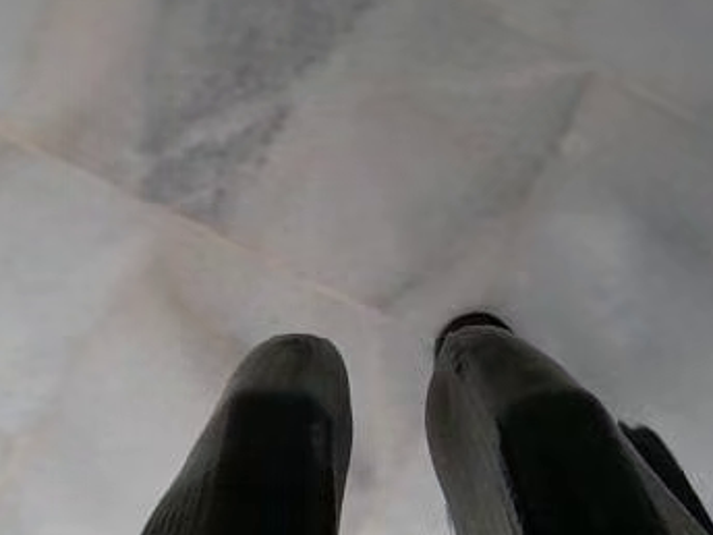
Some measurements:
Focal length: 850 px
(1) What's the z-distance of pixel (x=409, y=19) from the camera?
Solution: 26.2 in
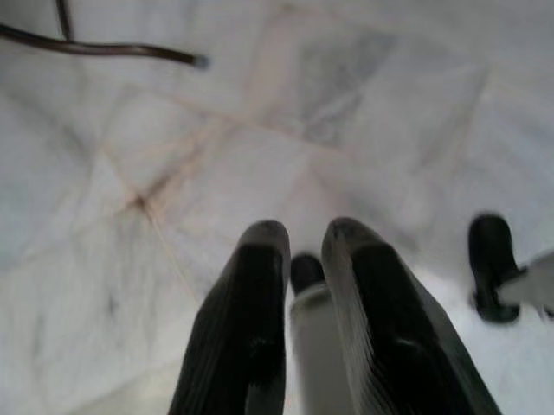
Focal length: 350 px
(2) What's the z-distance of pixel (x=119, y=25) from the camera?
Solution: 31.9 in
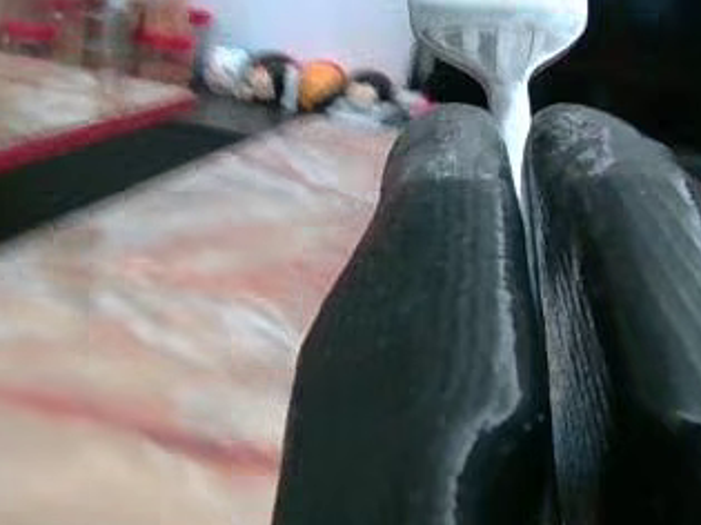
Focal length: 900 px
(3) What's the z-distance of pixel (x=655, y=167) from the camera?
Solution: 2.9 in
